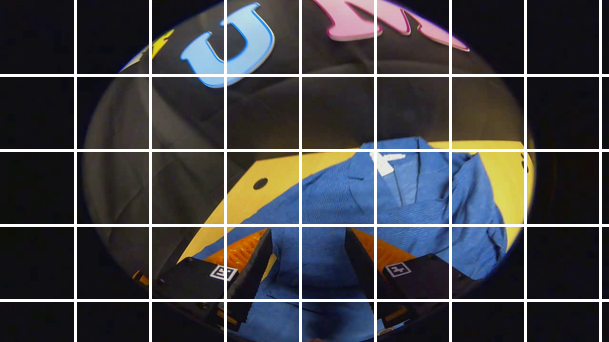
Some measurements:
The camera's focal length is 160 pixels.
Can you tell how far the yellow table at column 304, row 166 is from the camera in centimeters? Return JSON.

{"answer_cm": 40.8}

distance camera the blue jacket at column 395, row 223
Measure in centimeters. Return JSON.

{"answer_cm": 17.3}

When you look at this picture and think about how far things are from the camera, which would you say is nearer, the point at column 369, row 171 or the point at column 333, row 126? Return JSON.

{"answer": "point at column 369, row 171"}

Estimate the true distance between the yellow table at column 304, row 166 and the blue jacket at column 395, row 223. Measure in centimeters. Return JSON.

{"answer_cm": 28.5}

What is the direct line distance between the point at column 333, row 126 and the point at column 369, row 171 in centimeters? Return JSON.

{"answer_cm": 14.6}

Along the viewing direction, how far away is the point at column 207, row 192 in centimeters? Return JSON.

{"answer_cm": 58.6}

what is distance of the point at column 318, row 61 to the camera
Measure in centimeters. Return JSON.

{"answer_cm": 20.4}

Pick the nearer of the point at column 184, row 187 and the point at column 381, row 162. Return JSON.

{"answer": "point at column 381, row 162"}

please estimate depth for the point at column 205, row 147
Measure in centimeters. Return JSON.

{"answer_cm": 48.8}

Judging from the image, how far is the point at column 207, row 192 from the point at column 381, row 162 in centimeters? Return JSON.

{"answer_cm": 68.2}

